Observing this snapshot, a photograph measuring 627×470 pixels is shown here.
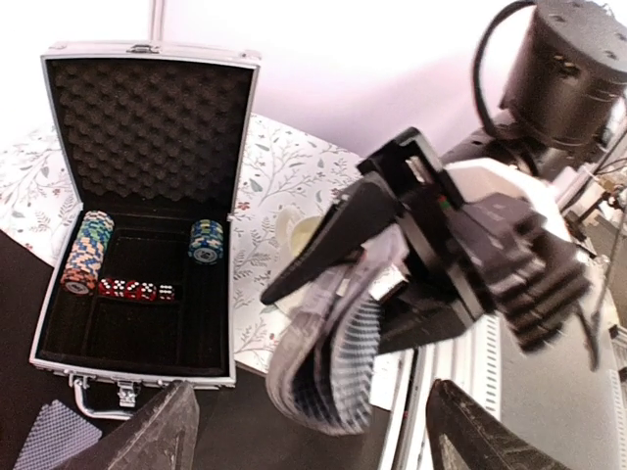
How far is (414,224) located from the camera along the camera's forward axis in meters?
0.138

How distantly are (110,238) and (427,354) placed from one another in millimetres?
415

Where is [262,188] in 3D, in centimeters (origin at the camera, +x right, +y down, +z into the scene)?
(-7.6, -6.6, 51.2)

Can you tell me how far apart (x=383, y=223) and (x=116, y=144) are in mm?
307

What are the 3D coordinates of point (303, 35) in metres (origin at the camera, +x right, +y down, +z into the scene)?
(-0.015, -0.389, 0.588)

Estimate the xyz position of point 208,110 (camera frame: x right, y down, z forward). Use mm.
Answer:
(-99, -116, 297)

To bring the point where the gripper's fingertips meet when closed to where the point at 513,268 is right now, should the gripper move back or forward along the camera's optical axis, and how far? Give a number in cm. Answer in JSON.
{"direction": "back", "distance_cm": 3.2}

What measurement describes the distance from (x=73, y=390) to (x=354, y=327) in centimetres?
30.1

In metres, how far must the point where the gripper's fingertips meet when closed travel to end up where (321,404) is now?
0.004

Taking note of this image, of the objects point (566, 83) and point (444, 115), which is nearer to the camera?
point (566, 83)

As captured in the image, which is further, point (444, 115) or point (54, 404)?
point (444, 115)

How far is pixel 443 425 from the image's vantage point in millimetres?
78

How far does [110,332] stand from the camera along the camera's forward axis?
28.9 centimetres

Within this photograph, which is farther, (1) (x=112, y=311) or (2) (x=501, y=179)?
(1) (x=112, y=311)

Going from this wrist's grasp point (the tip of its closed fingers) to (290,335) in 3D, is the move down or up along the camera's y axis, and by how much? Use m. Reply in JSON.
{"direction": "up", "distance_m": 0.019}

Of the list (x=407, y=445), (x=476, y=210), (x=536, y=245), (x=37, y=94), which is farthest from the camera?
(x=37, y=94)

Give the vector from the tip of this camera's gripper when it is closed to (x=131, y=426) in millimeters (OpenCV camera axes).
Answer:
(-44, -4, -30)

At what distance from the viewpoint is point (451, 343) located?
1.329 ft

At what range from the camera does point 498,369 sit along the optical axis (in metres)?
0.392

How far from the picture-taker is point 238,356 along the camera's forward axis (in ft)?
1.071

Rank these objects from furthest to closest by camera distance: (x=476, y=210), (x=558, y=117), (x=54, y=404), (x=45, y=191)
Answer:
(x=45, y=191) > (x=54, y=404) > (x=558, y=117) > (x=476, y=210)

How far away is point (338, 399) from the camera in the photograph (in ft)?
0.307

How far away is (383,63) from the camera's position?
0.580 meters

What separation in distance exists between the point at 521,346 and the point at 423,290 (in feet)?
0.325

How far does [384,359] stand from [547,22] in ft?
1.186

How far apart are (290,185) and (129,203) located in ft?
0.839

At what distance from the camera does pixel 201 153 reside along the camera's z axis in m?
0.337
